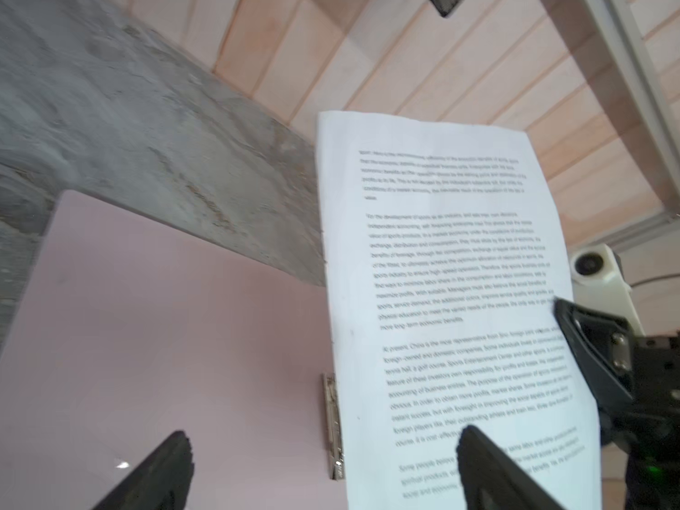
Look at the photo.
[request] Along the line the hand is pointing, how far ahead of the fingertips does the sheet at [440, 272] lie? Roughly is fine.
[reply] 0.12m.
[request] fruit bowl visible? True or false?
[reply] False.
